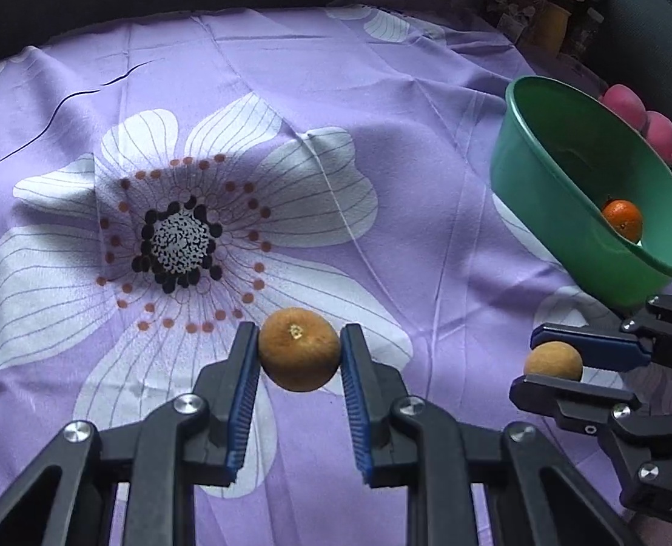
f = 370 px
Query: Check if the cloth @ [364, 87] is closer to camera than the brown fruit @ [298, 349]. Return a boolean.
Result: False
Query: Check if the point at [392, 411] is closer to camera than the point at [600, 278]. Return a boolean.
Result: True
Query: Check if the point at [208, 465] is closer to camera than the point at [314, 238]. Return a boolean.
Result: True
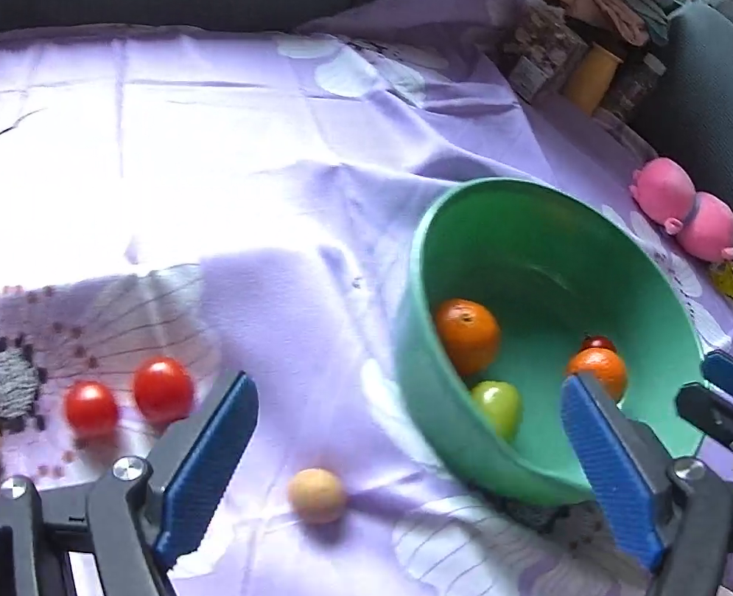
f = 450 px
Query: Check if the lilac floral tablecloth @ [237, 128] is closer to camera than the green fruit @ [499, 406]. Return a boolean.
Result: False
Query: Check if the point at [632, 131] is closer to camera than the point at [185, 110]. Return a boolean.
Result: False
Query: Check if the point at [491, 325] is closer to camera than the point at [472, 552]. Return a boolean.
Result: False
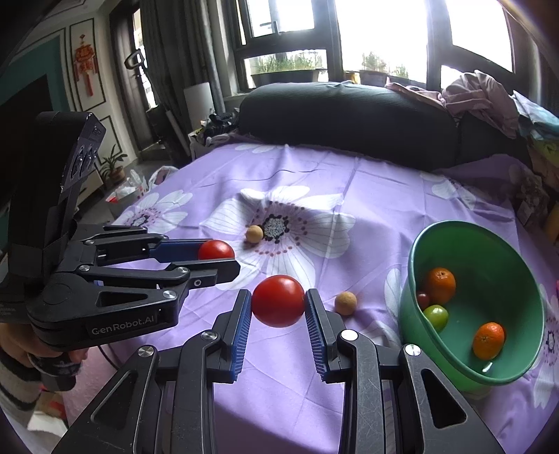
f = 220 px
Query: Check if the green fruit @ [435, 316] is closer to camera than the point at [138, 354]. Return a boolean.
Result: False
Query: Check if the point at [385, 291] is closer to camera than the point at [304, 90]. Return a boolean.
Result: True
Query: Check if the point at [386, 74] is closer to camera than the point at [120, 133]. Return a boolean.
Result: True
